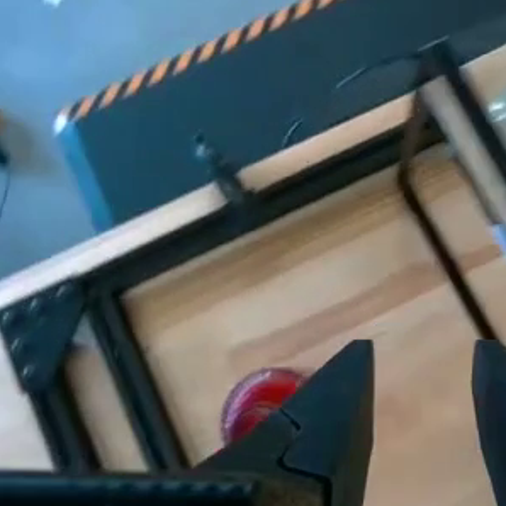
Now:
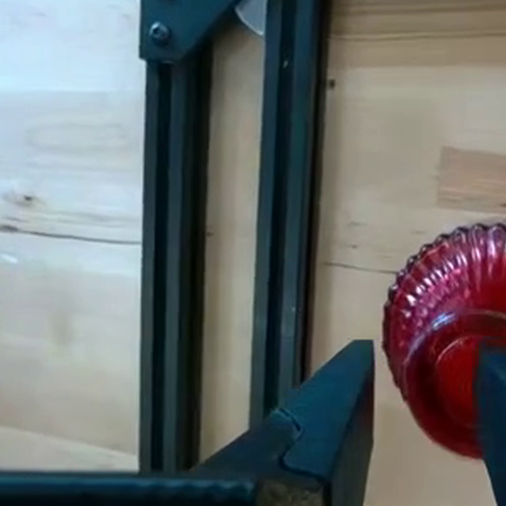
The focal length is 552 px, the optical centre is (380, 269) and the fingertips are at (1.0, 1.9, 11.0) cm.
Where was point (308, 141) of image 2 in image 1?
[148, 386]
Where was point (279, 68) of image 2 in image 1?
[113, 357]
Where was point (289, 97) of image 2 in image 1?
[126, 369]
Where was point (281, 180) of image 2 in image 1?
[142, 415]
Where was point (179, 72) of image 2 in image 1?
[51, 391]
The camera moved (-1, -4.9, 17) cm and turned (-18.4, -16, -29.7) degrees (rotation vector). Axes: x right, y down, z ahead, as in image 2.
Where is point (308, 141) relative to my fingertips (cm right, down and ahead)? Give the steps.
Match in image 1: (148, 386)
Lens distortion: small, but there's too little parallax to triangulate reliably
Estimated depth ≈ 22.5 cm
Right of the camera = (x − centre x) × depth ÷ focal length = (308 − 380) × 22.5 ÷ 552 = -2.9 cm
Down from the camera = (y − centre y) × depth ÷ focal length = (141 − 269) × 22.5 ÷ 552 = -5.2 cm
From the fingertips = (right, down, depth) − fingertips = (-2.9, -5.2, 22.5) − (1.0, 1.9, 11.0) = (-3.9, -7.1, 11.5) cm
Is that point where the fingertips would close? no
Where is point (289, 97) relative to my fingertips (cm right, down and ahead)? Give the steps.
Match in image 1: (126, 369)
Lens distortion: small, but there's too little parallax to triangulate reliably
Estimated depth ≈ 22.4 cm
Right of the camera = (x − centre x) × depth ÷ focal length = (289 − 380) × 22.4 ÷ 552 = -3.7 cm
Down from the camera = (y − centre y) × depth ÷ focal length = (97 − 269) × 22.4 ÷ 552 = -7.0 cm
From the fingertips = (right, down, depth) − fingertips = (-3.7, -7.0, 22.4) − (1.0, 1.9, 11.0) = (-4.7, -8.9, 11.4) cm
Is that point where the fingertips would close? no
